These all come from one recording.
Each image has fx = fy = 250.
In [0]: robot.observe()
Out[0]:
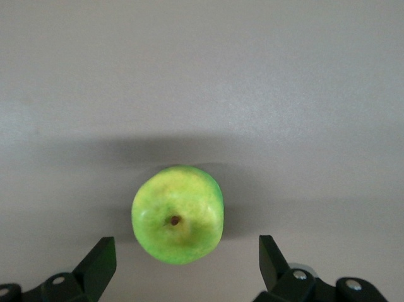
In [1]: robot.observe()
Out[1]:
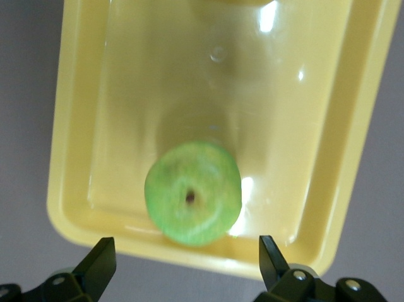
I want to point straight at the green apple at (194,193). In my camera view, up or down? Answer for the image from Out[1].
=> Up
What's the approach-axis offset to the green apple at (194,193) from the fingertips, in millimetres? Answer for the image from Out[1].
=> Around 11 millimeters
